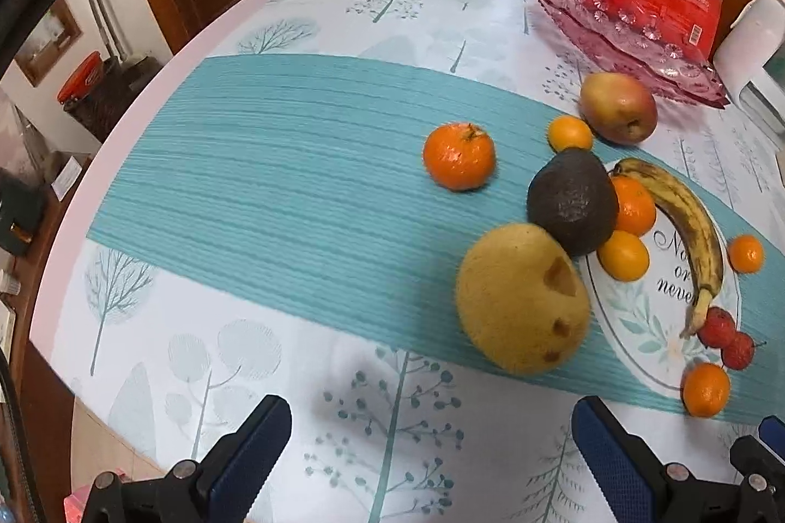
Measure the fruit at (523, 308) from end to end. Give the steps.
Actual span ≈ 6.8 cm
Endpoints: (484, 234), (555, 367)
Span in pixels = √((555 - 484)² + (367 - 234)²) = 151 px
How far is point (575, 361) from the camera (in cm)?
19.0
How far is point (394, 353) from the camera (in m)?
0.182
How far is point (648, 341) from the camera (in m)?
0.198
